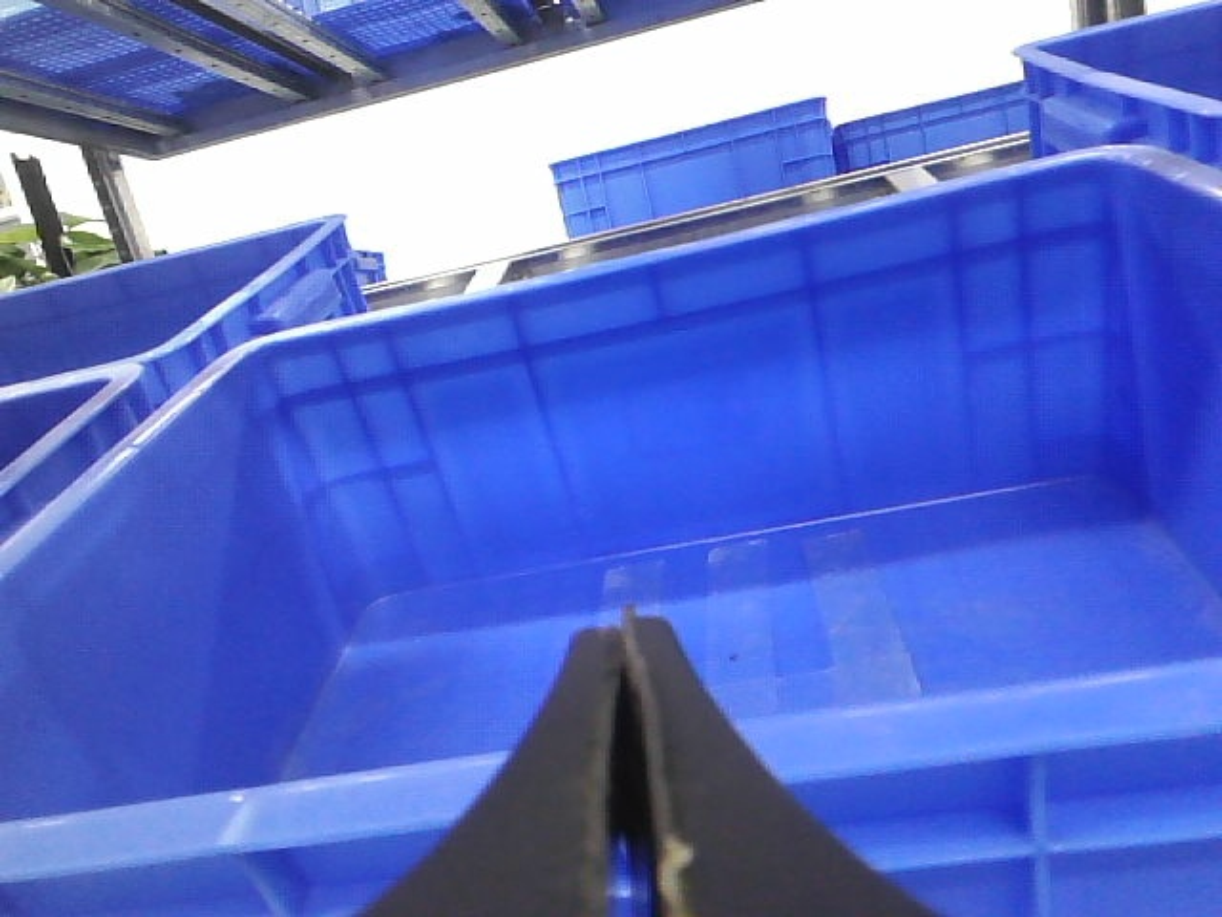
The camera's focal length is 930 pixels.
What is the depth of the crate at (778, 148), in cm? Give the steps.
True size ≈ 37.4 cm
Opposite edges: (560, 202), (828, 135)
Size in pixels = √((828 - 560)² + (202 - 135)²) = 276 px
Depth = focal length · true size / size in pixels = 930 · 37.4 / 276 = 126.0 cm
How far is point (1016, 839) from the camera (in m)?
0.157
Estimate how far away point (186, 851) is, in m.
0.168
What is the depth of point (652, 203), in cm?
129.8
